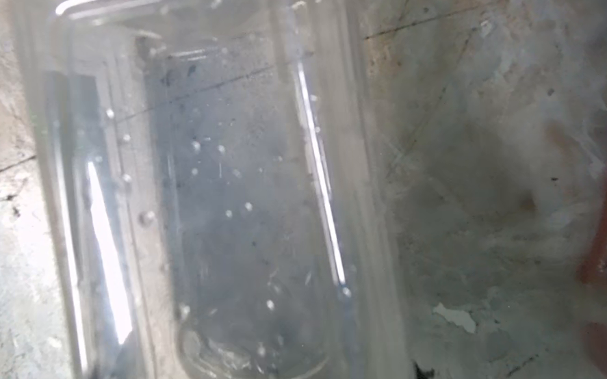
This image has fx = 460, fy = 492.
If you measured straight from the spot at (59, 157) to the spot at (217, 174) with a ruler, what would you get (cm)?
4.4
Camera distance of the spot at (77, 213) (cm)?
12.2
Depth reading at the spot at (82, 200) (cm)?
12.2
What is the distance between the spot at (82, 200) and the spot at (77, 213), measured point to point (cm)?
0.4
